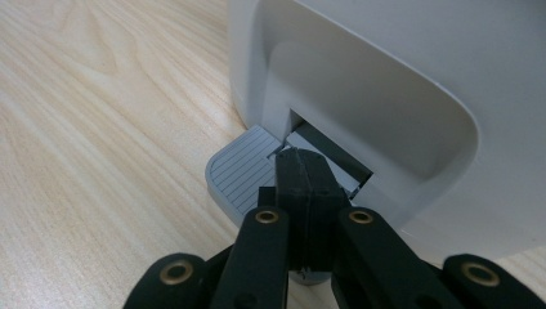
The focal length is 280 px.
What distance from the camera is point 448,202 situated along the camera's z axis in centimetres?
7.7

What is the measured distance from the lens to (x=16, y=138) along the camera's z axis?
0.402 ft

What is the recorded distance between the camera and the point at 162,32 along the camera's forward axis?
7.23 inches

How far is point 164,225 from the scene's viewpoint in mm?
108

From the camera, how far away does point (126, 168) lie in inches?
4.76

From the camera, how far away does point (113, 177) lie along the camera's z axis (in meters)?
0.12

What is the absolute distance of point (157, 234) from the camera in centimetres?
10.6

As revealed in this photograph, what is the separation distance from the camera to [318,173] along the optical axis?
0.283 feet

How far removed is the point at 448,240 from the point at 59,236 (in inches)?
5.32

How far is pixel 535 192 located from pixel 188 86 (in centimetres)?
14.9

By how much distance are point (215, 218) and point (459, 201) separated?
8.4 cm

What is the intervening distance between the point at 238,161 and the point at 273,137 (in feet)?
0.07

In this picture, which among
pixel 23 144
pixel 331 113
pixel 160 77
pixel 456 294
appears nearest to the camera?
pixel 456 294

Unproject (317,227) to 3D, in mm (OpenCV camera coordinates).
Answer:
(12, 20, 76)

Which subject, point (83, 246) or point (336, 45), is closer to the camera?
point (336, 45)

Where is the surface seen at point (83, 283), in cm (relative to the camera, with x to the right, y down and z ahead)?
(-6.4, 4.3, 9.3)

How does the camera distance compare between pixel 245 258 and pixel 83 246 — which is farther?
pixel 83 246
